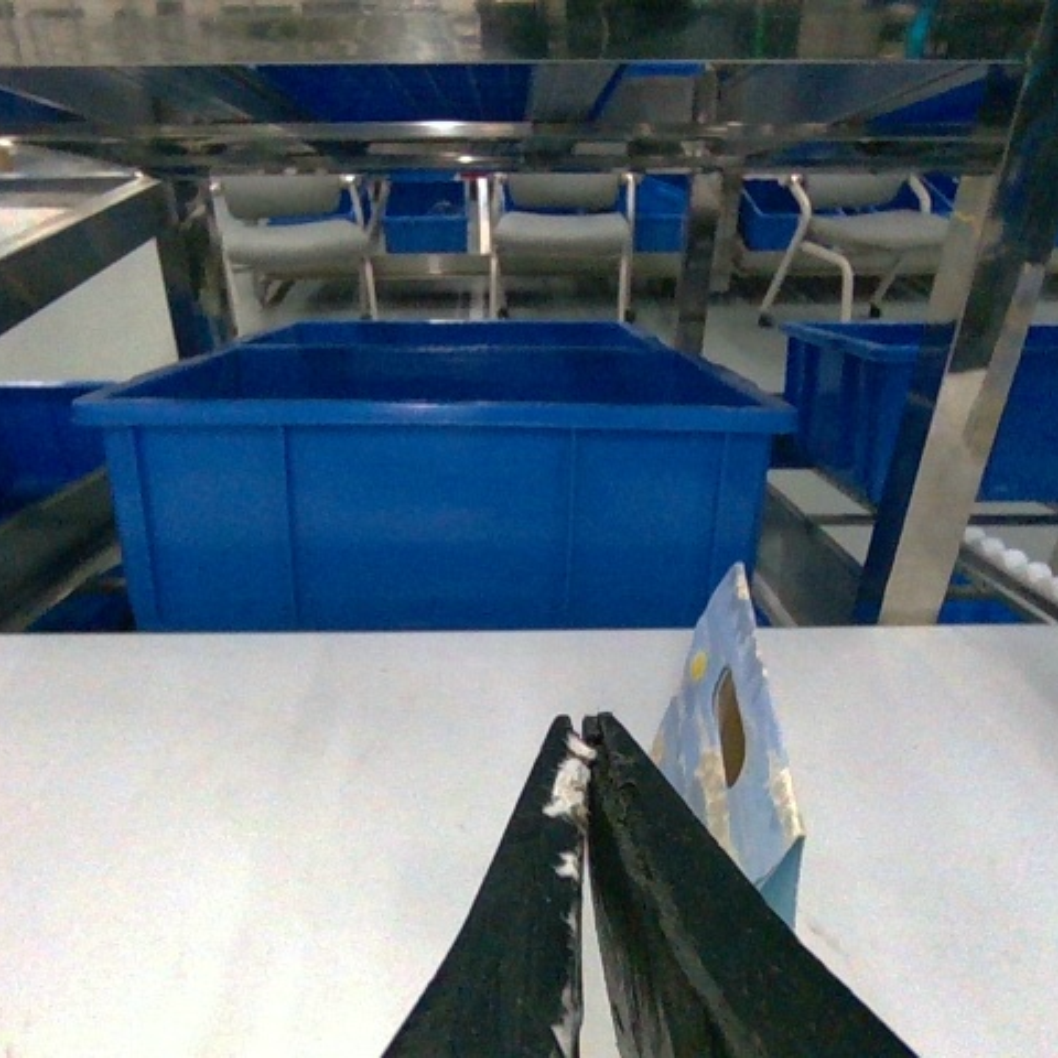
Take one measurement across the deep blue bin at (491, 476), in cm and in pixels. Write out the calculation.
True size ≈ 43.5 cm
Edge pixels: (111, 476), (763, 476)
Size in pixels = 763 - 111 = 652 px
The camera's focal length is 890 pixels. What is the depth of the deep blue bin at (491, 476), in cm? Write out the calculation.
Depth = focal length × true size / size in pixels = 890 × 43.5 / 652 = 59.4 cm
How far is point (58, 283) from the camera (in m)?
0.872
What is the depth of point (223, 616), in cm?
62.2
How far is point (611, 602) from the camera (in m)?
0.620
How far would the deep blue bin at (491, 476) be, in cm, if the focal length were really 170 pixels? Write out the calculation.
Depth = focal length × true size / size in pixels = 170 × 43.5 / 652 = 11.3 cm
